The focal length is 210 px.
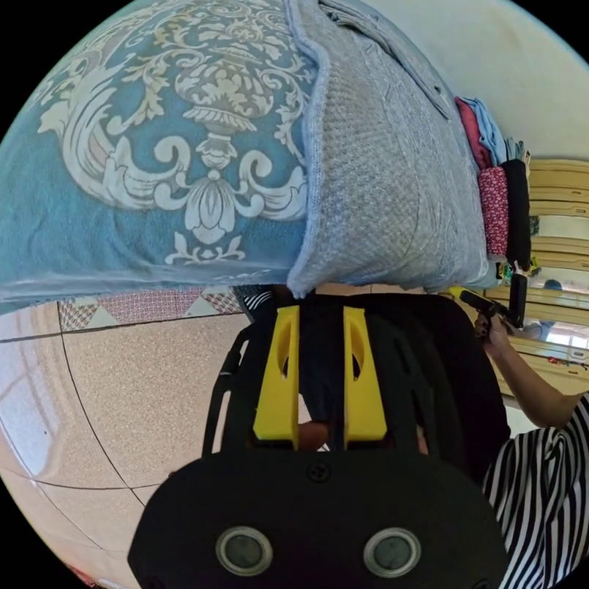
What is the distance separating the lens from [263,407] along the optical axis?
2.63 inches

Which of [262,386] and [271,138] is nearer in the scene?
[262,386]

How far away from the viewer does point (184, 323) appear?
0.67 m

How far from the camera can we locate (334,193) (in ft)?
0.51

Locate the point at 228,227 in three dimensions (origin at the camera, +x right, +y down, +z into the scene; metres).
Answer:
(-0.045, -0.046, 0.134)

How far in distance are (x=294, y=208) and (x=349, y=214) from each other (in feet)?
0.16

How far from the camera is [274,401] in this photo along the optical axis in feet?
0.23

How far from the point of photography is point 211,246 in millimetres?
142

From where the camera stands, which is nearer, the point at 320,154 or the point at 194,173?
the point at 194,173

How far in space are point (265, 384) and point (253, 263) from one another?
5.22 inches

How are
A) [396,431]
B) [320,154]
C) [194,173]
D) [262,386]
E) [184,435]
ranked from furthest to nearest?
[184,435] > [320,154] > [194,173] > [262,386] > [396,431]

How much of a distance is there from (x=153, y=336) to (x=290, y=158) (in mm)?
715

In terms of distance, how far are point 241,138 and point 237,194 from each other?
0.04 metres

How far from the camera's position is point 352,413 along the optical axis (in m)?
0.06

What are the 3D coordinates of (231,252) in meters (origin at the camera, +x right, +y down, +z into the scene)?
(-0.050, -0.034, 0.157)

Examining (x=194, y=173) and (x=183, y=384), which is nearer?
(x=194, y=173)

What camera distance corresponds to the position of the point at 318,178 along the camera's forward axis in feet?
0.47

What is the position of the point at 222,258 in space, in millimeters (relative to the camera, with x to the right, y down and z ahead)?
(-59, -30, 163)

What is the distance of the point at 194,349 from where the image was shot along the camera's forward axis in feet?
2.25

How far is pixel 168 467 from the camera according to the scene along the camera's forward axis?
59.3cm

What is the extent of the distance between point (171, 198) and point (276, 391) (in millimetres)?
119

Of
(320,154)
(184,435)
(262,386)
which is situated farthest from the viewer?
(184,435)

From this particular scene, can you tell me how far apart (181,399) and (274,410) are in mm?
803
